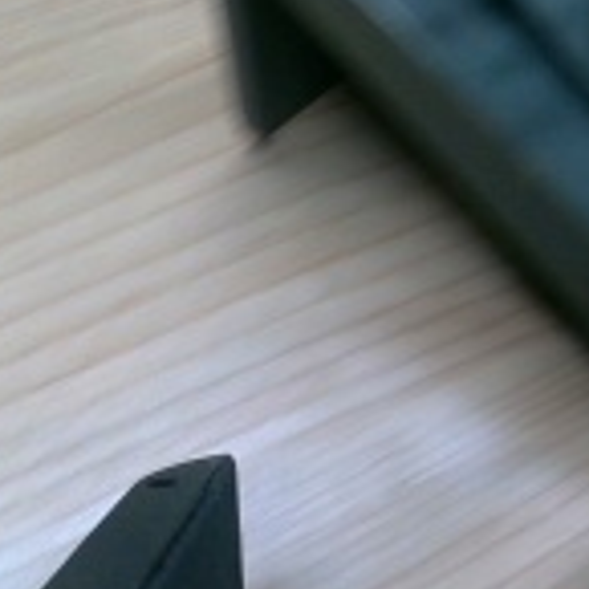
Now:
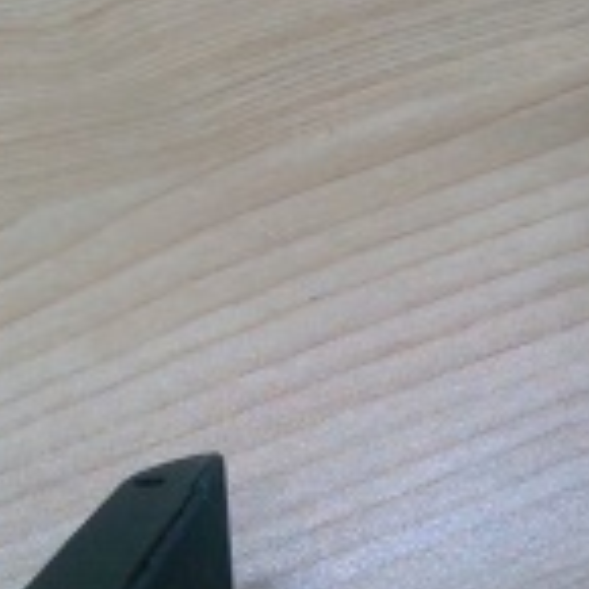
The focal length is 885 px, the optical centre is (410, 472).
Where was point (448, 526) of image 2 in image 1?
[0, 565]
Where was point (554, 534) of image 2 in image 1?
hidden
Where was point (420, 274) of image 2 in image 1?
out of view
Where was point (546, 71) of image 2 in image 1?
[151, 56]
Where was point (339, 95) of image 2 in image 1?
out of view
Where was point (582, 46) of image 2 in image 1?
[193, 27]
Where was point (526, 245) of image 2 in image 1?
[110, 254]
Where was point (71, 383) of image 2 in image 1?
out of view
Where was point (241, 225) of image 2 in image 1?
out of view
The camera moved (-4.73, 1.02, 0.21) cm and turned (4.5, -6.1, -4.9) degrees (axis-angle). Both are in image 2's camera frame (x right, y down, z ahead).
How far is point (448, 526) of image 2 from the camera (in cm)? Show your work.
Match in image 1: (0, 565)
Lens distortion: small
Corrected for the turn = (0, 565) rotated by (-4.5, 6.1, 4.9) degrees = (97, 600)
Shift in x = 97 - 448 = -351 px
Pixels from centre = 97 - 410 = -313 px
Depth = (focal length × move right - pixels from centre × move ahead) / shift = (885 × (-4.73) - (-313) × 0.21) / (-351) = (-4186.05 - (-65.73)) / (-351) = -4120.32 / (-351) = 11.7 cm
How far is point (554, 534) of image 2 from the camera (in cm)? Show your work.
Match in image 1: hidden, so can't triangulate
Depth by eye ≈ 11.6 cm
